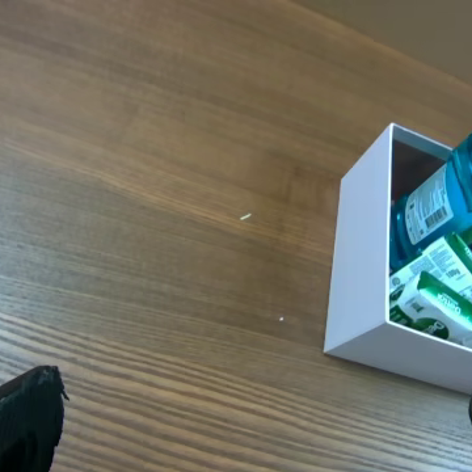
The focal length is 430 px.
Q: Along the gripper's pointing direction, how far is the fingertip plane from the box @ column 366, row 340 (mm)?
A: approx. 175 millimeters
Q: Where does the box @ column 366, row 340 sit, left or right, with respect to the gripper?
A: right
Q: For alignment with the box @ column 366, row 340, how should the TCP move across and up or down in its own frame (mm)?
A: right by 72 millimeters; down by 132 millimeters
